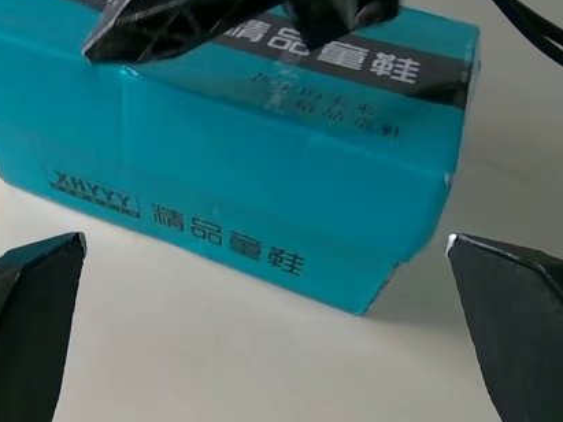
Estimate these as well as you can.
Query: Tell me: the spot at pixel (156, 191) or the spot at pixel (559, 347), which is nearer the camera?
Result: the spot at pixel (559, 347)
Query: I'd like to know the distance between the spot at pixel (552, 329) and the spot at pixel (476, 333). Measure in centimetres. Round it.
Result: 2 cm
Query: What is the depth value of the spot at pixel (249, 228)? Measure in centimetres. Round it.
Result: 23 cm
Query: The spot at pixel (552, 329) is less than 3.7 cm from camera, true? (Y/N)
Result: N
Query: Distance, the spot at pixel (395, 129) to the spot at pixel (152, 33)? Measure in centimetres. Round it.
Result: 9 cm
Query: How far away does the spot at pixel (152, 33) sit from the point where this was shot? Measure in centimetres. Round it.
Result: 17 cm
Query: Less than 8 cm between the lens and the spot at pixel (395, 129)? (Y/N)
Result: N
